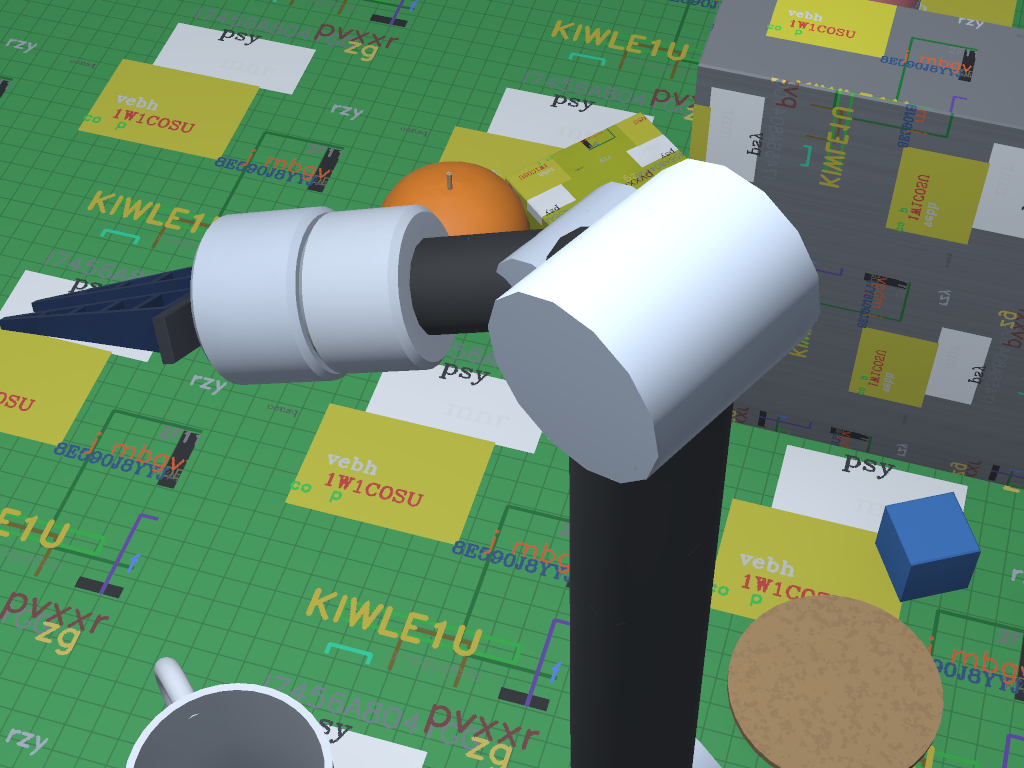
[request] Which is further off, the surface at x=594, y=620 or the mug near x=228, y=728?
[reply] The mug near x=228, y=728
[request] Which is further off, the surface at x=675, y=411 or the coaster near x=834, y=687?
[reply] The coaster near x=834, y=687
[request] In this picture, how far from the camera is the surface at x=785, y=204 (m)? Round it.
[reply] Approximately 0.75 meters
